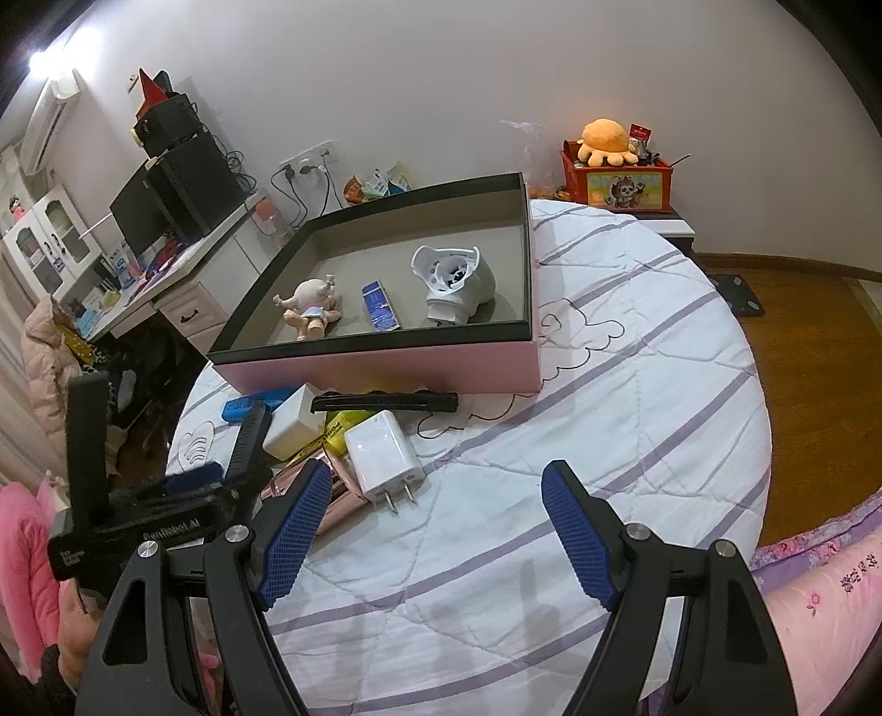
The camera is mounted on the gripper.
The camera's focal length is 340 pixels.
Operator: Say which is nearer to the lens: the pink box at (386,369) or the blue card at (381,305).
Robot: The pink box
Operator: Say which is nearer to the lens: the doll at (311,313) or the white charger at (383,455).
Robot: The white charger
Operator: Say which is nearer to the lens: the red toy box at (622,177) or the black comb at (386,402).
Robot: The black comb
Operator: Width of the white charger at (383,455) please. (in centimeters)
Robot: 3.8 centimeters
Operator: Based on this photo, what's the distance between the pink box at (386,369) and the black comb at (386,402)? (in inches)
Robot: 0.9 inches
